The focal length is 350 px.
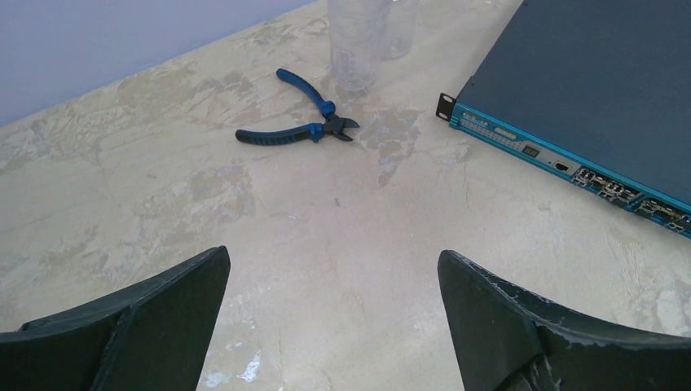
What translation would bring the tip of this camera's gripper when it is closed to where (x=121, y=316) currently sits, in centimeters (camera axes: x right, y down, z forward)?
(-4.5, 0.3, -6.8)

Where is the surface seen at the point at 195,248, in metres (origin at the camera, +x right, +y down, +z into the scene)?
(-0.174, 0.058, 0.395)

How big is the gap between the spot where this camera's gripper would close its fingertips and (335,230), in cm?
24.4

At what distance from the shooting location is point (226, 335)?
1.162ft

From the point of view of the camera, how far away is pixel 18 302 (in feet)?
1.262

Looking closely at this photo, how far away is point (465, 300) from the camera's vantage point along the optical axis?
111 millimetres

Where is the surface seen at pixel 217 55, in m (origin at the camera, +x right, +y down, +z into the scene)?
(-0.197, -0.210, 0.519)

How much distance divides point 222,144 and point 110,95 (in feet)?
0.676

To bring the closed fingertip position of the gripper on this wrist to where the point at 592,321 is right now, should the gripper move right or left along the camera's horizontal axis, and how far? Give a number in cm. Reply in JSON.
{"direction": "right", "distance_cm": 6.1}

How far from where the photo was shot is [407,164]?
0.420 m

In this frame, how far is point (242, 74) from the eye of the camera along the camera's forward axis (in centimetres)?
50.0

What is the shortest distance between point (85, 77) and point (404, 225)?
0.495 m

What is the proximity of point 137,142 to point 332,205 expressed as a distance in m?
0.281

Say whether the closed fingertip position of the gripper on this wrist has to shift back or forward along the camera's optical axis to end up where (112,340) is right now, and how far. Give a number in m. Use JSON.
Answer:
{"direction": "back", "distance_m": 0.071}

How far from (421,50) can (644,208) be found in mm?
327

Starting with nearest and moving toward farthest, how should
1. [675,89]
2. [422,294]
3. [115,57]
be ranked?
1. [422,294]
2. [675,89]
3. [115,57]

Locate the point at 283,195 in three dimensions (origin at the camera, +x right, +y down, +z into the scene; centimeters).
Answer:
(-7.8, -0.2, 41.5)

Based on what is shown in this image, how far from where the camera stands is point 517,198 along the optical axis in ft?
1.282

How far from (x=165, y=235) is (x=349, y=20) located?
312 mm

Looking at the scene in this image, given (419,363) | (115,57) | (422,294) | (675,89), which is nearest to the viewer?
(419,363)

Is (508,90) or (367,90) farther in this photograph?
(367,90)

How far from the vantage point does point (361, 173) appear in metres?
0.419

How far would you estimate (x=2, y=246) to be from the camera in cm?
41.5

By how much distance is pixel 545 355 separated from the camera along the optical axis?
67mm

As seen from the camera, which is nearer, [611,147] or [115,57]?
[611,147]

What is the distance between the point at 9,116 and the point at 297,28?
0.428 m
